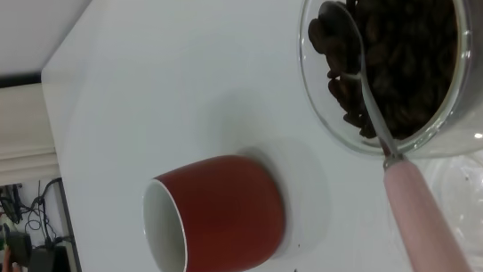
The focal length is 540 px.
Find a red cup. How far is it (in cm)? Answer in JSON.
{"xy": [214, 211], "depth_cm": 37.6}
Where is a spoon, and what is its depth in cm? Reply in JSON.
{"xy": [441, 269], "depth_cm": 11.6}
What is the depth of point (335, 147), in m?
0.35
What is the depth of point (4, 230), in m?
2.22
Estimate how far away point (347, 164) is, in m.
0.35
